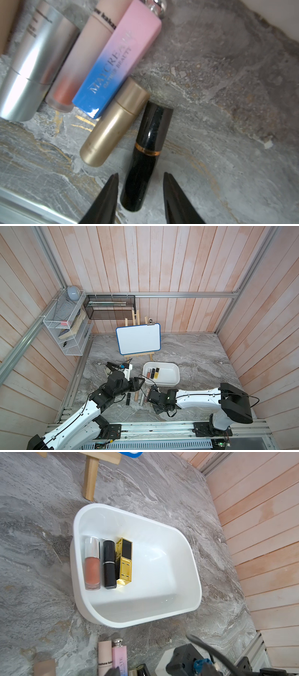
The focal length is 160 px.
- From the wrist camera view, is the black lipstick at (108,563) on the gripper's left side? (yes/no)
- yes
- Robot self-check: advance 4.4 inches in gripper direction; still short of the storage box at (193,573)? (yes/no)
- yes
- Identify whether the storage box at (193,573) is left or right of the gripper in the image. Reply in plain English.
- To grasp the storage box at (193,573), the jaws have to slide right.
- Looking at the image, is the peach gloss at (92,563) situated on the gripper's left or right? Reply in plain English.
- Relative to the end effector, the peach gloss at (92,563) falls on the left.
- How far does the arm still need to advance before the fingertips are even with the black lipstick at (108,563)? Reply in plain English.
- In the gripper's forward direction, the gap from the tips to the black lipstick at (108,563) measures 7.0 inches.
